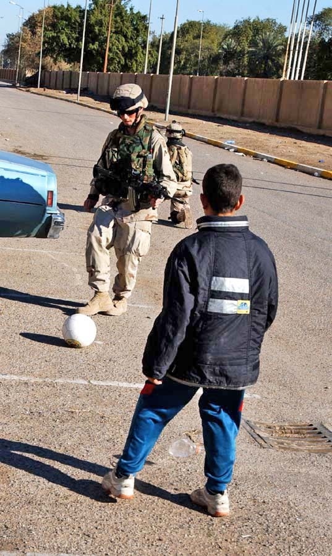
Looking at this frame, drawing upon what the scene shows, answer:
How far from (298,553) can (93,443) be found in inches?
51.0

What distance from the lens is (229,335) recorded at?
10.9 feet

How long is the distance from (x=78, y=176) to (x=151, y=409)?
12304 millimetres

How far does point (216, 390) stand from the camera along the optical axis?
3389 millimetres

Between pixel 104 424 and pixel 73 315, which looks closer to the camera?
pixel 104 424

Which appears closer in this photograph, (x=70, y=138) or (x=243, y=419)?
(x=243, y=419)

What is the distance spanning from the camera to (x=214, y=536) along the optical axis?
336 cm

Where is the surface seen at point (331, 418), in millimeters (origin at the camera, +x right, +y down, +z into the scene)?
(1059, 899, 4977)

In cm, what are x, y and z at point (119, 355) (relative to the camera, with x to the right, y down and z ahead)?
(-34, 57, 569)

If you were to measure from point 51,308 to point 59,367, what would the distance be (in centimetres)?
148

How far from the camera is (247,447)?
434 cm

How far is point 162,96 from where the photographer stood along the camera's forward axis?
53.2m

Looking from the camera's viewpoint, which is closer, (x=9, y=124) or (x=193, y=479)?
(x=193, y=479)

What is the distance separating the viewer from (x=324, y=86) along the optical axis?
1249 inches

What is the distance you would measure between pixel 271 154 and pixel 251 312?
22.5 metres

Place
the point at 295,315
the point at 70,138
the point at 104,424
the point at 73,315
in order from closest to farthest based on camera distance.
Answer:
the point at 104,424 → the point at 73,315 → the point at 295,315 → the point at 70,138

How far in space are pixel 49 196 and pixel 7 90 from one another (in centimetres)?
6204

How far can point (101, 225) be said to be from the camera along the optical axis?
20.4ft

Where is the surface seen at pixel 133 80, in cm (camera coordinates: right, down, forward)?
(-249, -1529, 6025)

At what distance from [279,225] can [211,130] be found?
22273mm

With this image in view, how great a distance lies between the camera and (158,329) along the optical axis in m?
3.29

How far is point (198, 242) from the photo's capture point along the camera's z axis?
128 inches

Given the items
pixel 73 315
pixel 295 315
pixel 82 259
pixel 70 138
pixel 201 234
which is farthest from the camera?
pixel 70 138
